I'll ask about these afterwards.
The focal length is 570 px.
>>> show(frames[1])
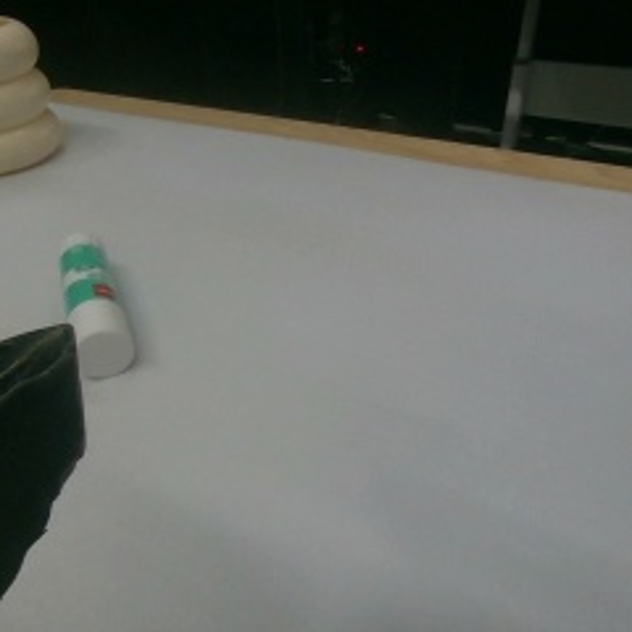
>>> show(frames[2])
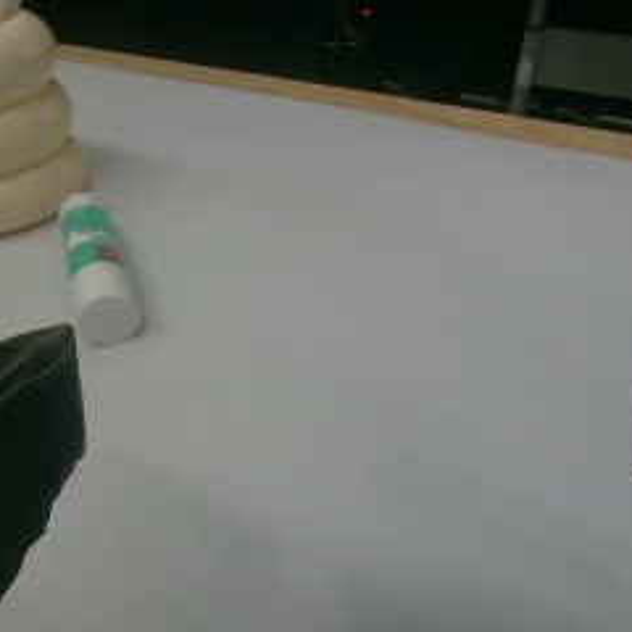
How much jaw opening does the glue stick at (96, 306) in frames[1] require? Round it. 2 cm.
